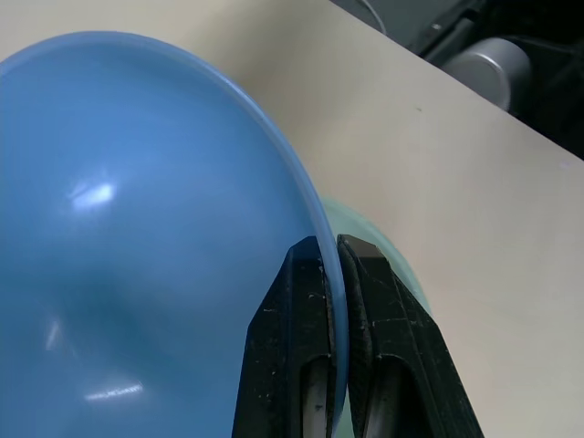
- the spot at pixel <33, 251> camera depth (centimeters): 12.7
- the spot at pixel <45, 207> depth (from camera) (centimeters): 12.6
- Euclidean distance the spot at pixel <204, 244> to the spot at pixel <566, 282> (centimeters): 17.8
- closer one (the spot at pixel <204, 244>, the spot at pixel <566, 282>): spot at pixel <204, 244>
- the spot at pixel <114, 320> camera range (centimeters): 12.9
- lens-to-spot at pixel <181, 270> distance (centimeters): 12.2
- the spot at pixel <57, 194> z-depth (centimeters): 12.6
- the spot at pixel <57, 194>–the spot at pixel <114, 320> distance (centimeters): 4.9
